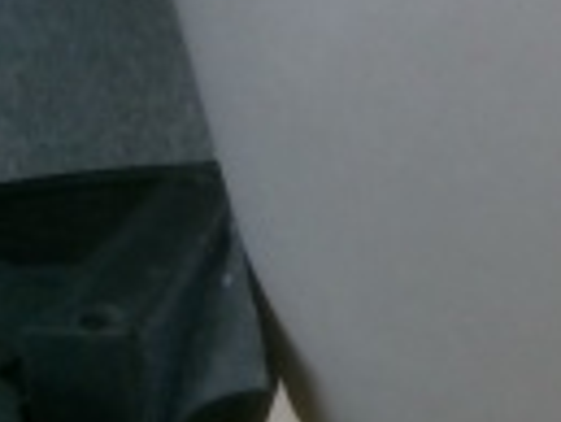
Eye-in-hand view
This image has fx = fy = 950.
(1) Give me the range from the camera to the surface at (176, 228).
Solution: 8.4 cm
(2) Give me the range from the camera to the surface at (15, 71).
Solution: 111.8 cm
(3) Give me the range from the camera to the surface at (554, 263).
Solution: 5.9 cm
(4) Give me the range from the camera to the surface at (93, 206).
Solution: 44.3 cm
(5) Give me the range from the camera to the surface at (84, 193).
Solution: 45.0 cm
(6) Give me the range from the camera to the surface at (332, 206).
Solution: 6.5 cm
